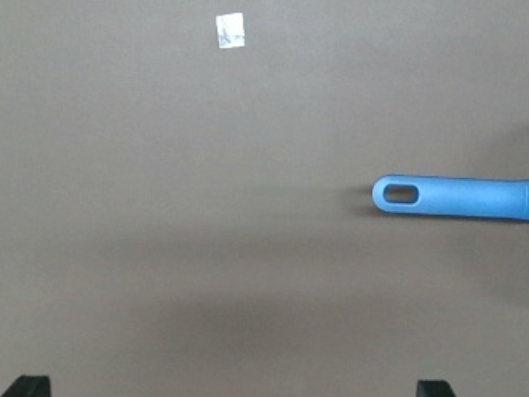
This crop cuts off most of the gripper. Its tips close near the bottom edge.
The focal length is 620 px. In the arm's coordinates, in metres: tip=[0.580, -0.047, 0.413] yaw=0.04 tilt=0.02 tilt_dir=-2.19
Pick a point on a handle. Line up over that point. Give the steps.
Handle: at (403, 194)
Going straight down, the gripper lands at: (271, 175)
Error right in the image: about 0.110 m
Error up in the image: about -0.008 m
Image right, in the arm's axes = (cos(yaw), sin(yaw)) = (cos(0.04), sin(0.04)) = (0.999, 0.040)
Image up, in the arm's axes = (-sin(yaw), cos(yaw)) = (-0.040, 0.999)
Move = error right * image right + error up * image up = 0.110 * (0.999, 0.040) + (-0.008) * (-0.040, 0.999) = (0.110, -0.004) m
New position = tip + move = (0.580, -0.047) + (0.110, -0.004) = (0.690, -0.051) m
Length of the move = sqrt(0.110^2 + (-0.004)^2) = 0.110 m
Lined up to begin with (within 0.02 m)? 0.110 >= 0.02, so no
